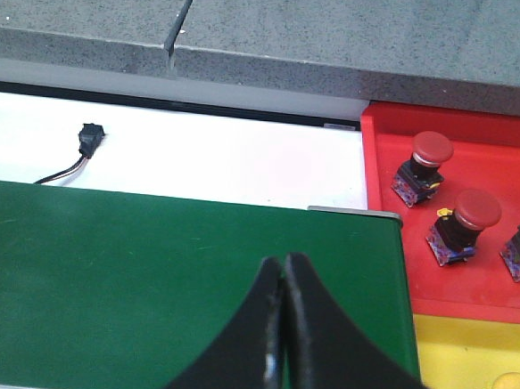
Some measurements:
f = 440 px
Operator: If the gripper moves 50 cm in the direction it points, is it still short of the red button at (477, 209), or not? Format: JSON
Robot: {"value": false}
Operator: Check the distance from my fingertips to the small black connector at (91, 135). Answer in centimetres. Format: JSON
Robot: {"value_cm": 42.0}
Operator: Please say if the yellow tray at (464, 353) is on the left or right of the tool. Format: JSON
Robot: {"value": "right"}
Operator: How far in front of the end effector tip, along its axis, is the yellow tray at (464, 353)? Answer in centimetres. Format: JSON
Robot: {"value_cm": 18.2}
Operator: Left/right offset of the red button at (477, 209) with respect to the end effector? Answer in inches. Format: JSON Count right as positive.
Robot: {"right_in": 6.3}
